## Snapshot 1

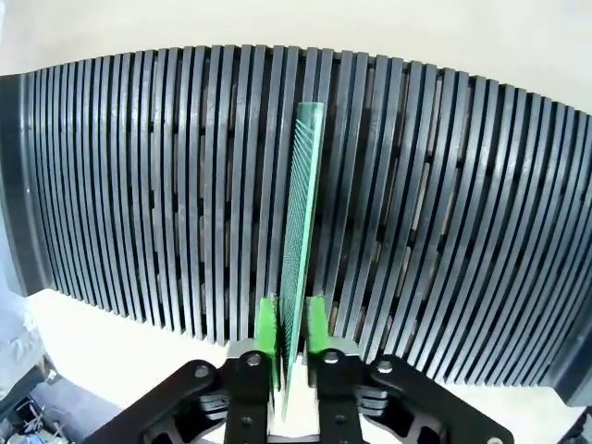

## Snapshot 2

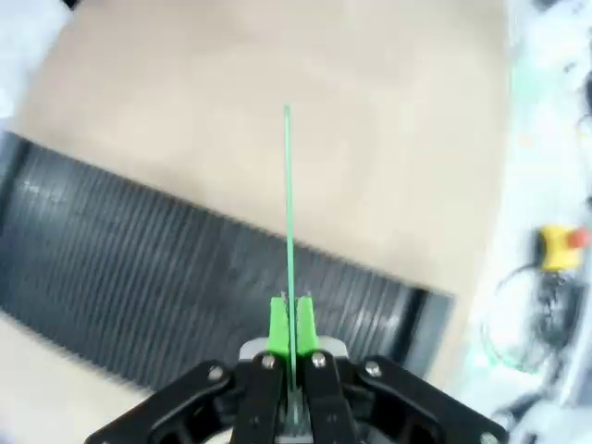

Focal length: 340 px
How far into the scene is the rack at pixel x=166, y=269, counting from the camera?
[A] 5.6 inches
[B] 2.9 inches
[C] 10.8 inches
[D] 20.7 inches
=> [C]
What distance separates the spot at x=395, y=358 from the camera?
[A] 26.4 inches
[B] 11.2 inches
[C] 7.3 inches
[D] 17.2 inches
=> [B]
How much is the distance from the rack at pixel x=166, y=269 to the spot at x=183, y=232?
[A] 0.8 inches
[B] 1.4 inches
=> [B]
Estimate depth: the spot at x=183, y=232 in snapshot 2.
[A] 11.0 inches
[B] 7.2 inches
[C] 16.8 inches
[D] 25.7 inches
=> [A]
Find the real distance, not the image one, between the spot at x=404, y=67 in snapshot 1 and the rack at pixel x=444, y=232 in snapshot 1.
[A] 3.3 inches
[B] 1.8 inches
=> [A]
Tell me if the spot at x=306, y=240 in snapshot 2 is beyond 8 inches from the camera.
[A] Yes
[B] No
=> [A]
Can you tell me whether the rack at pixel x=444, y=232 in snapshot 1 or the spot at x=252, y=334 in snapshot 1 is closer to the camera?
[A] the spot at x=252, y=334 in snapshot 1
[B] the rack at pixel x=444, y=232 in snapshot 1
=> [B]
